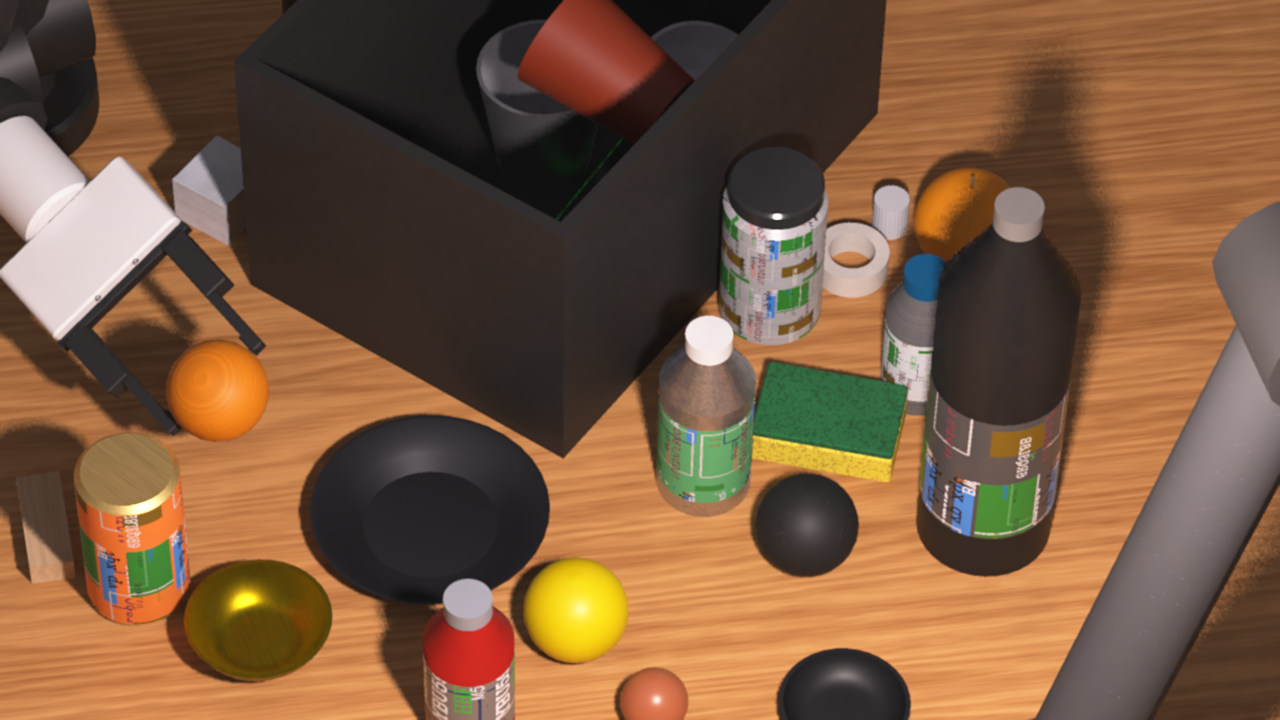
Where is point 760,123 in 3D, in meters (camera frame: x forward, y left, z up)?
(3.161, -0.080, 0.157)

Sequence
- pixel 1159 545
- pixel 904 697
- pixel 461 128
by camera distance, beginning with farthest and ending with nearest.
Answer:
1. pixel 461 128
2. pixel 904 697
3. pixel 1159 545

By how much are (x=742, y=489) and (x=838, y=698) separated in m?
0.17

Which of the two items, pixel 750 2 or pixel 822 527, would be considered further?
pixel 750 2

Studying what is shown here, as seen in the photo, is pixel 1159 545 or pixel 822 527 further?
pixel 822 527

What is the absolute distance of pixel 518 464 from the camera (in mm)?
3113

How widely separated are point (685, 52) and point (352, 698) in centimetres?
56.8

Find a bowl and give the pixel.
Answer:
[258,619]

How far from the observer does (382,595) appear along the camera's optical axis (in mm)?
3039

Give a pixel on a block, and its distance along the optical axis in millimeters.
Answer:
(45,527), 3074 millimeters

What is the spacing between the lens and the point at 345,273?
10.335ft

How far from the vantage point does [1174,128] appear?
3337 mm

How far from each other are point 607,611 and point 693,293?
29.6 cm

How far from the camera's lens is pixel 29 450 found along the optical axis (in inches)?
123.50

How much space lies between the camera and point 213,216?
3239 mm

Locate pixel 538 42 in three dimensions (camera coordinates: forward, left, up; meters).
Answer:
(3.158, 0.067, 0.210)

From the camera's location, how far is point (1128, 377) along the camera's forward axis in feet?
10.47

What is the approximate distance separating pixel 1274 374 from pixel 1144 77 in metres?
0.96

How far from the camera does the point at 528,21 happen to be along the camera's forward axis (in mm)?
3264
